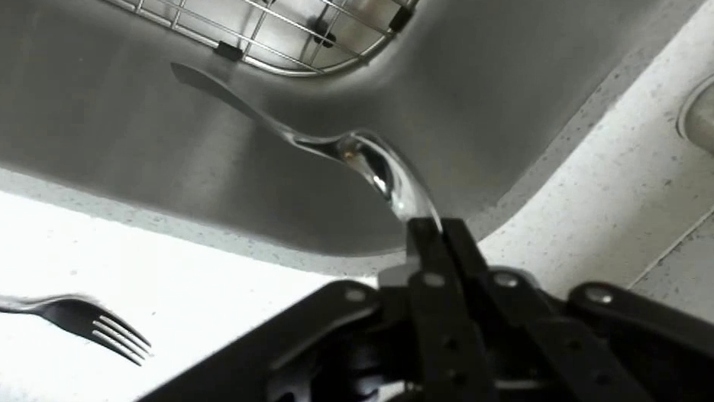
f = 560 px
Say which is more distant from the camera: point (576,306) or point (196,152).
point (196,152)
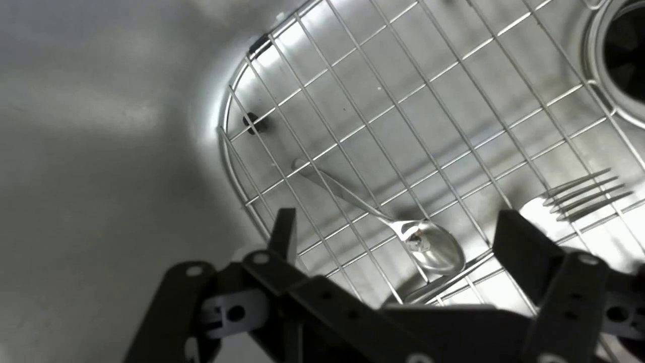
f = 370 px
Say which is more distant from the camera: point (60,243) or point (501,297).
point (501,297)
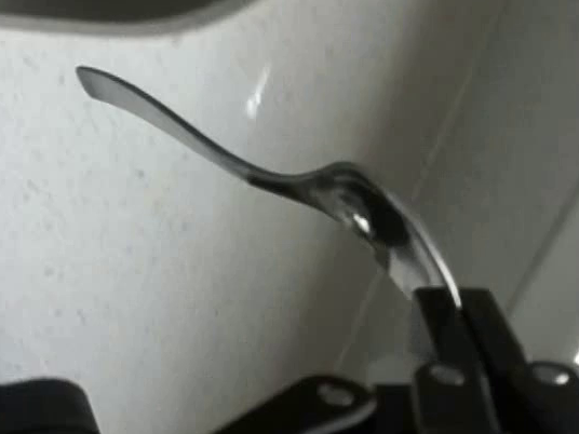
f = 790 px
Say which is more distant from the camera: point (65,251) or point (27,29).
point (65,251)
